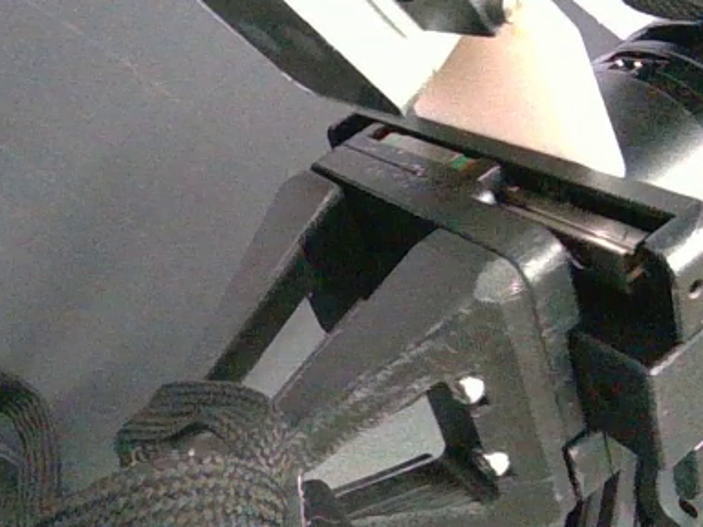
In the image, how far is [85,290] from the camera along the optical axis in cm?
23.4

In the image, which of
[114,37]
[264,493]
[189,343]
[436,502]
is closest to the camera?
[264,493]

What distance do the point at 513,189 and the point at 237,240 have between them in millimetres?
155

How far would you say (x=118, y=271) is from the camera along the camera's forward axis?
0.243 meters

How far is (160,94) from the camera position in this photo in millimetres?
293

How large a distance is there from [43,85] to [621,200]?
0.222 m

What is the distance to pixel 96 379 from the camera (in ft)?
0.726

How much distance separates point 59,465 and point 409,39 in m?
0.136

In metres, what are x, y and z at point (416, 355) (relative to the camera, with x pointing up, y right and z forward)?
(-0.015, 0.011, 0.122)

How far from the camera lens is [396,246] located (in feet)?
0.502

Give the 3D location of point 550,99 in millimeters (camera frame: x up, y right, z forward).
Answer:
(29, 35, 131)

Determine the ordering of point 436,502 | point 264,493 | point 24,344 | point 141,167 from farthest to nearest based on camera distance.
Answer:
point 141,167, point 24,344, point 436,502, point 264,493

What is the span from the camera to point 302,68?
0.129 meters

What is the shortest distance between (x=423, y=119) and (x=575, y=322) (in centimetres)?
5.8

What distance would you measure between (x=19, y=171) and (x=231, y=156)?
8.8 cm

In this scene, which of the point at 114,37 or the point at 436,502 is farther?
the point at 114,37

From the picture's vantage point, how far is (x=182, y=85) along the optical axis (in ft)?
0.989

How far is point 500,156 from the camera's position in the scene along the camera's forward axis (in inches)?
5.62

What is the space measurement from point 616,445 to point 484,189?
0.055 metres

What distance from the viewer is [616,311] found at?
128 mm

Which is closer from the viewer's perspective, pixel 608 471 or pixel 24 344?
pixel 608 471

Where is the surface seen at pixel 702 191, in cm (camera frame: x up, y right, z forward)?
(1.4, 6.9, 15.0)

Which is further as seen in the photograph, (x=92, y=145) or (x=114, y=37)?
(x=114, y=37)
